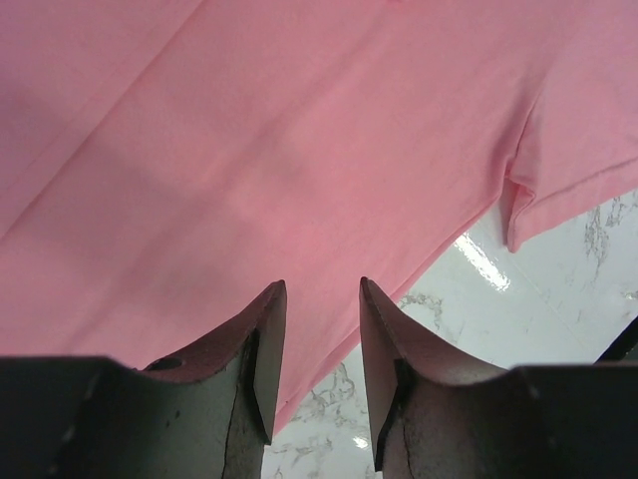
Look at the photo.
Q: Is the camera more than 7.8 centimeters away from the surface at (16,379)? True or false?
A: false
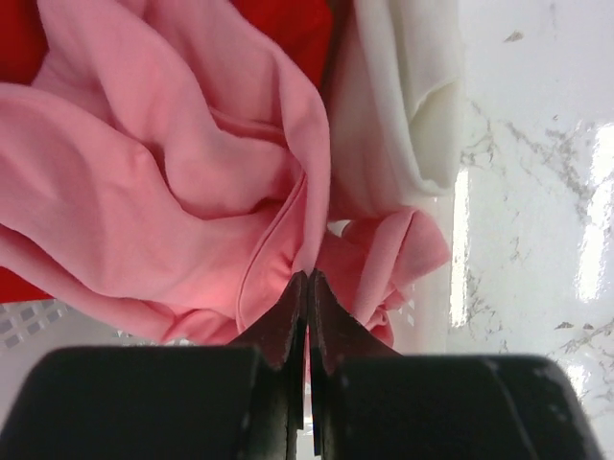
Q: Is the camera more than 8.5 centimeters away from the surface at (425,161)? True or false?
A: true
